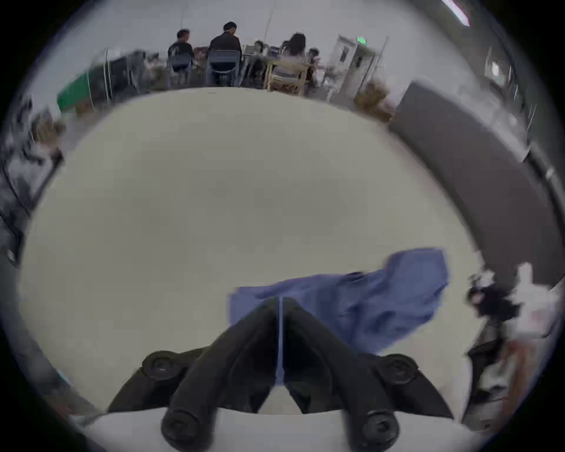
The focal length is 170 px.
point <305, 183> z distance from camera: 37.4 cm
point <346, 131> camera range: 62.9 cm
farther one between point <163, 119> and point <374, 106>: point <374, 106>
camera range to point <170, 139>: 43.9 cm
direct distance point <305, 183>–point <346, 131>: 47.2 cm
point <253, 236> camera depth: 28.1 cm
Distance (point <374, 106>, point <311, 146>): 526.6 cm
